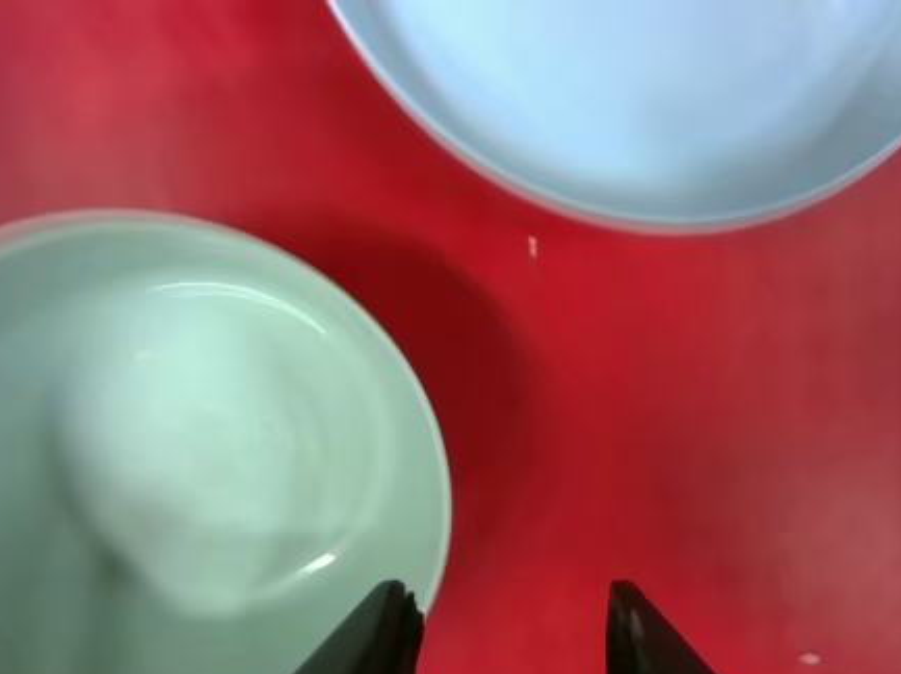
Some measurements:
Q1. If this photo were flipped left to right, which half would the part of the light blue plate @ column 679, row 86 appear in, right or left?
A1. Left

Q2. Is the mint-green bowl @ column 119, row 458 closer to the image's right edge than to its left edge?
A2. No

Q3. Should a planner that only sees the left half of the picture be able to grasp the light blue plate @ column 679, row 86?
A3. No

